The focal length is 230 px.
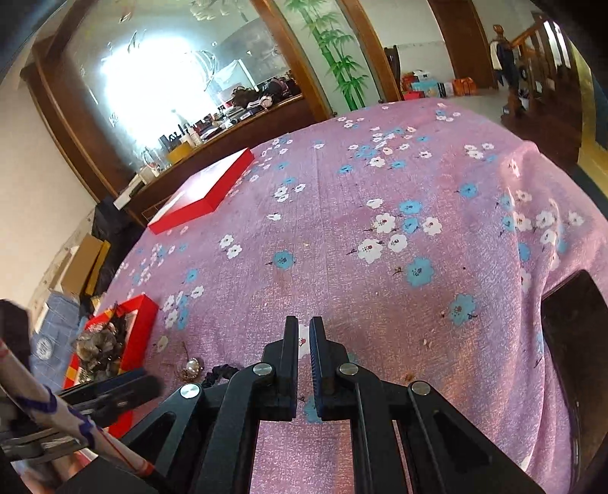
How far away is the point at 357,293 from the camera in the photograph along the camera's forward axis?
173 mm

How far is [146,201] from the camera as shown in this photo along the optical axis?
1014 millimetres

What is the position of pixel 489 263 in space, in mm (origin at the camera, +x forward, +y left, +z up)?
(130, -140, -1)

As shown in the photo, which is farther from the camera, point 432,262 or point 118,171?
point 118,171

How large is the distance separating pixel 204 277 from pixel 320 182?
205mm

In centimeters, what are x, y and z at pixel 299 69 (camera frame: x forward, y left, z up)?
(54.7, 0.2, 60.4)

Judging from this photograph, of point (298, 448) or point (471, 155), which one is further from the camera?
point (471, 155)

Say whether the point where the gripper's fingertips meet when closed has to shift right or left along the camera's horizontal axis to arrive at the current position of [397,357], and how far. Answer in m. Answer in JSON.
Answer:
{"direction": "right", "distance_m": 0.060}

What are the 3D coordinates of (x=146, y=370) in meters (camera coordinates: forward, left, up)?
(0.209, 0.180, -0.127)

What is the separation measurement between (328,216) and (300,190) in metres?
0.095

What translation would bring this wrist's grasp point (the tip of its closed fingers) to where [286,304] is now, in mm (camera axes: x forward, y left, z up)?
(66, 12, 1)

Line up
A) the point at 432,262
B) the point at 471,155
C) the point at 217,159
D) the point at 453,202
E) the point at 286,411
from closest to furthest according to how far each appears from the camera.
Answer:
the point at 286,411 → the point at 432,262 → the point at 453,202 → the point at 471,155 → the point at 217,159

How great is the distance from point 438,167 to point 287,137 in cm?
44.9

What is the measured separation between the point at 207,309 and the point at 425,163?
31.4 cm

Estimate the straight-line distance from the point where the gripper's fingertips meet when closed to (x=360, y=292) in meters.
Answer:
0.063

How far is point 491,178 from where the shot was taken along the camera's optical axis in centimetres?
17.8

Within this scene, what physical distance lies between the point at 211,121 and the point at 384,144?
0.828m

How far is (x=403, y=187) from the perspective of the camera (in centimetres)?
23.4

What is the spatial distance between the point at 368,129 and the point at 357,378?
46.9 cm

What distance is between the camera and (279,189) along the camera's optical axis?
35.9cm

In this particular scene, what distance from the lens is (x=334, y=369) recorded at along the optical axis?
7.7 cm

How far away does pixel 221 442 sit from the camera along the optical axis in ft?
0.138

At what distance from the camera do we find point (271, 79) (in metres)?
0.659

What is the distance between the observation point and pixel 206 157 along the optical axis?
2.569 ft

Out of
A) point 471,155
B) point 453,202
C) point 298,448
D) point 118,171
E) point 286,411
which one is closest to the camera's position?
point 286,411

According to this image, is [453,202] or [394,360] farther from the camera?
[453,202]

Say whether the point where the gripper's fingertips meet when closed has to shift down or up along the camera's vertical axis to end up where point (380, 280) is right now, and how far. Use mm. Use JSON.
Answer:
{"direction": "up", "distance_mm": 23}
